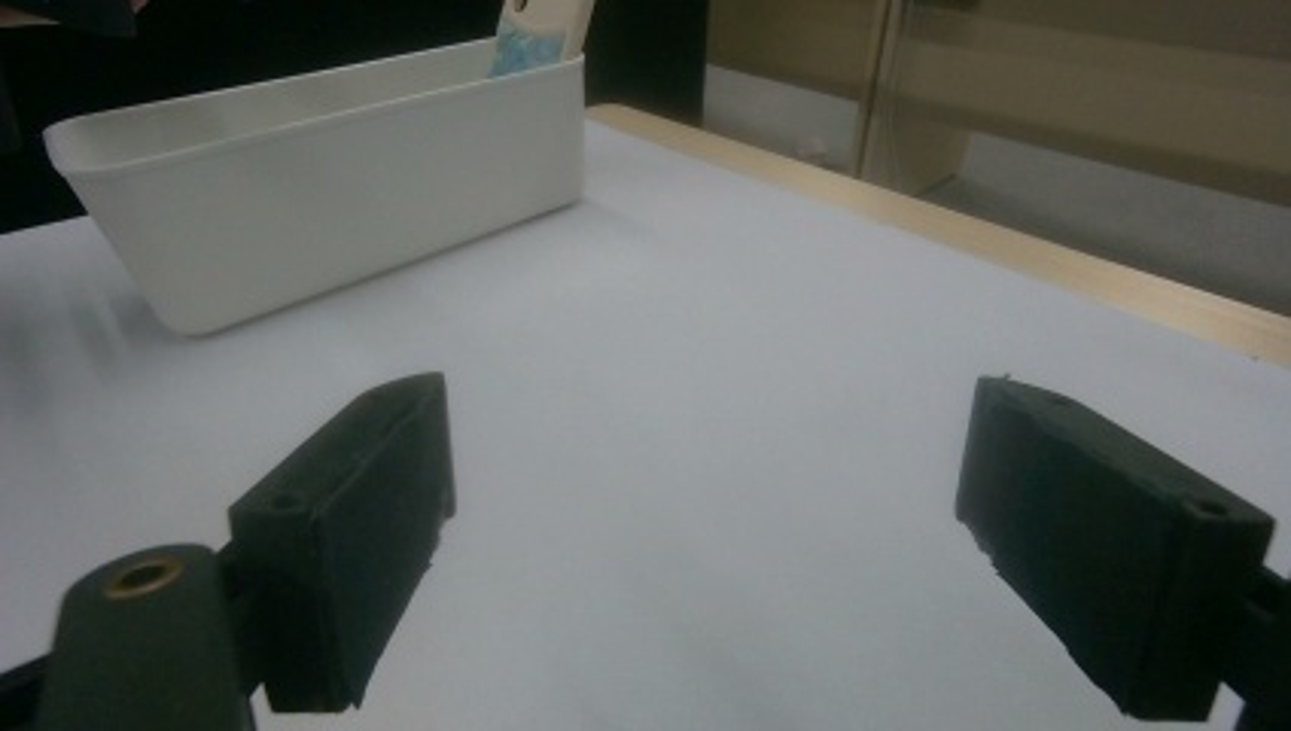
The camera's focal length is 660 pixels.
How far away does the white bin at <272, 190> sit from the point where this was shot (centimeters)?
The depth is 32.5 cm.
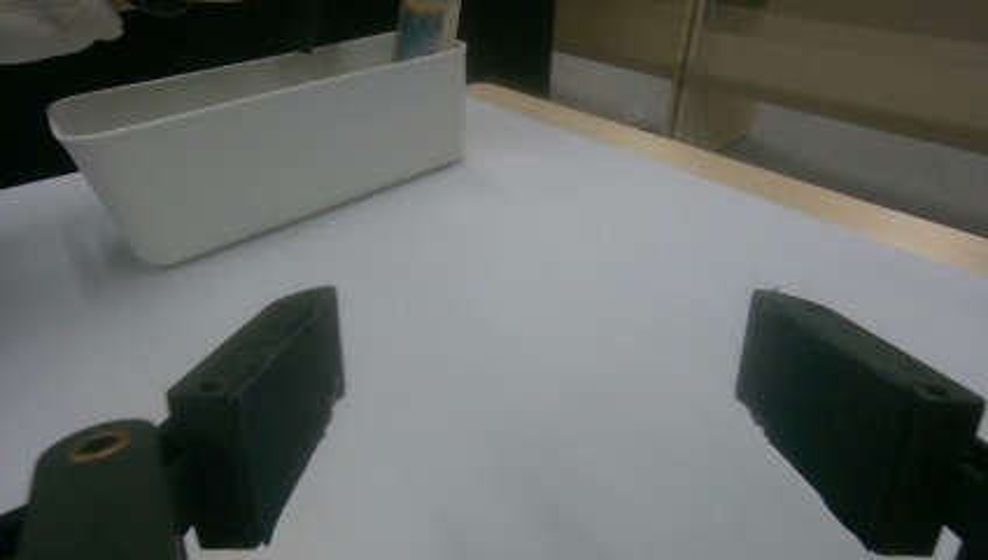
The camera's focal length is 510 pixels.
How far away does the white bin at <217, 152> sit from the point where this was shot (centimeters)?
The depth is 31.3 cm.
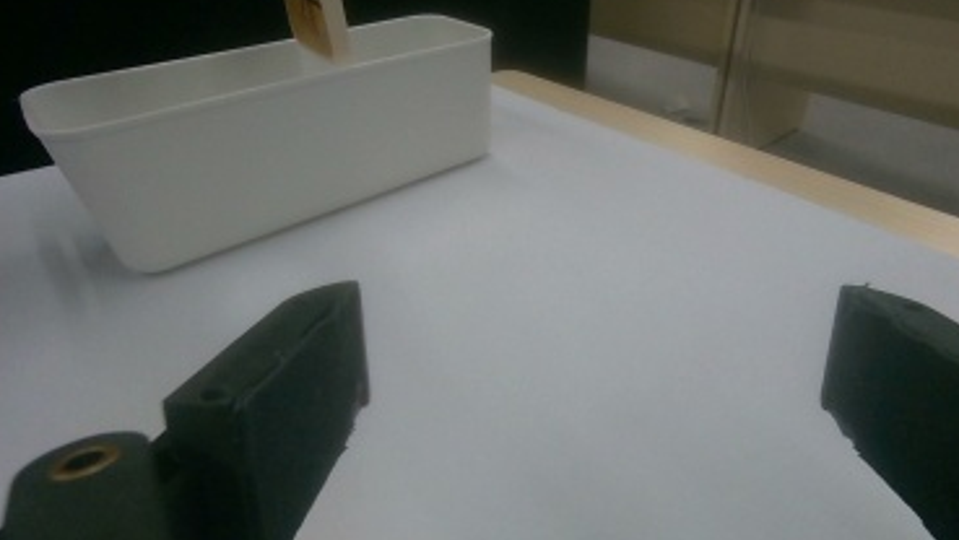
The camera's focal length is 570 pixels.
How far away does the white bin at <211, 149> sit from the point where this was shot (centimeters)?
The depth is 31.5 cm.
